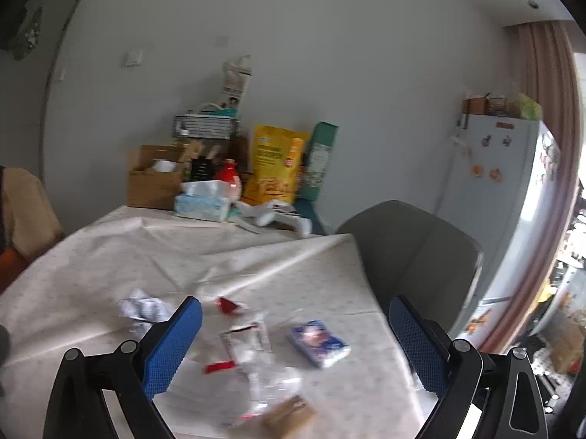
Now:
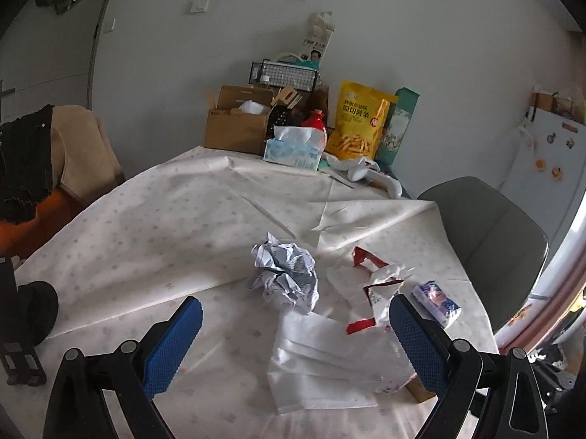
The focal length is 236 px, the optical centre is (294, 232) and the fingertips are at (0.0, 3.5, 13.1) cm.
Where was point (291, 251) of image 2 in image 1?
[151, 305]
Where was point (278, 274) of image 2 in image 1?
[141, 323]
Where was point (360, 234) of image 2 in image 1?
[244, 282]
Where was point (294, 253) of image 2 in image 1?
[154, 305]
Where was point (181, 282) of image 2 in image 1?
[85, 328]
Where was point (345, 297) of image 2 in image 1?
[208, 342]
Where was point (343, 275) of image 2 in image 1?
[212, 322]
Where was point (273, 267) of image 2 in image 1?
[137, 318]
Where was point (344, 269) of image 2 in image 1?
[215, 317]
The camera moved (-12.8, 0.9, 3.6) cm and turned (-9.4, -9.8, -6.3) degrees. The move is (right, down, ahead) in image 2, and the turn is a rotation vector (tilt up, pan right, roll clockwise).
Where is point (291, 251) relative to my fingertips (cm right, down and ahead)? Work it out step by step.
Match in image 1: (151, 305)
Lens distortion: too large to triangulate
Depth ≈ 22.5 cm
Right of the camera = (x − centre x) × depth ÷ focal length = (291 − 294) × 22.5 ÷ 236 = -0.3 cm
Down from the camera = (y − centre y) × depth ÷ focal length = (251 − 232) × 22.5 ÷ 236 = 1.8 cm
From the fingertips = (right, down, depth) − fingertips = (-0.3, 1.8, 22.5) − (0.0, 3.5, 13.1) = (-0.3, -1.7, 9.4) cm
Would closing now pinch that exact spot? no
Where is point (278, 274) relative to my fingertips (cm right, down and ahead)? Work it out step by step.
Match in image 1: (141, 323)
Lens distortion: too large to triangulate
Depth ≈ 21.4 cm
Right of the camera = (x − centre x) × depth ÷ focal length = (278 − 294) × 21.4 ÷ 236 = -1.5 cm
Down from the camera = (y − centre y) × depth ÷ focal length = (274 − 232) × 21.4 ÷ 236 = 3.8 cm
From the fingertips = (right, down, depth) − fingertips = (-1.5, 3.8, 21.4) − (0.0, 3.5, 13.1) = (-1.5, 0.3, 8.3) cm
Would closing now pinch that exact spot? no
